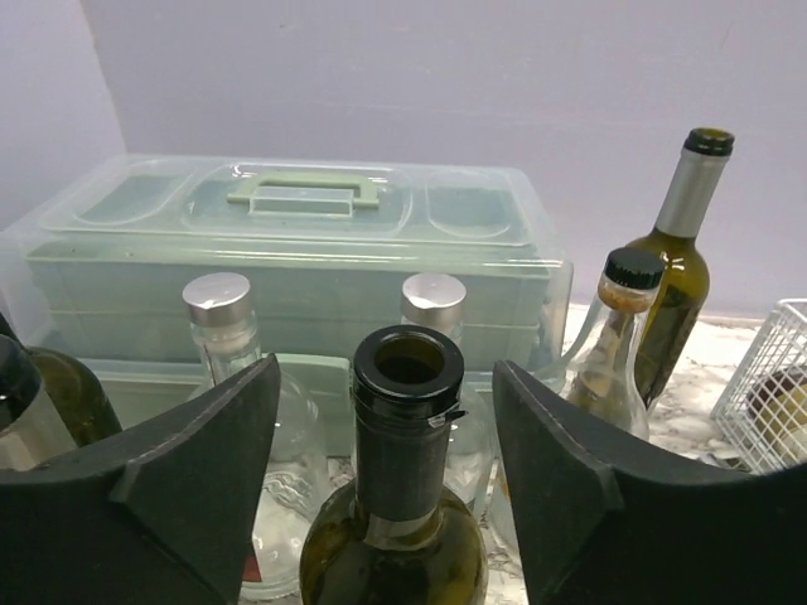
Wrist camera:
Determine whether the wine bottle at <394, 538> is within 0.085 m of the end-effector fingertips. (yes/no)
Yes
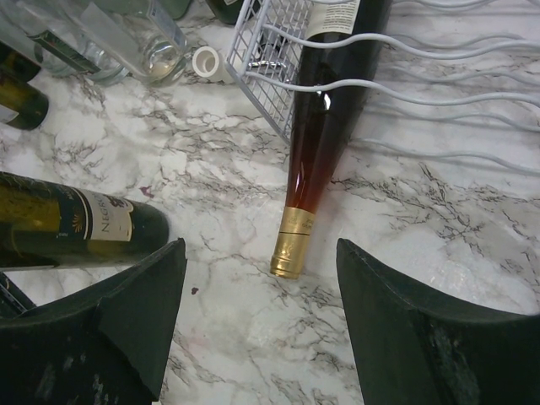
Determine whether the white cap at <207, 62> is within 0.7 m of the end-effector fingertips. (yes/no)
Yes
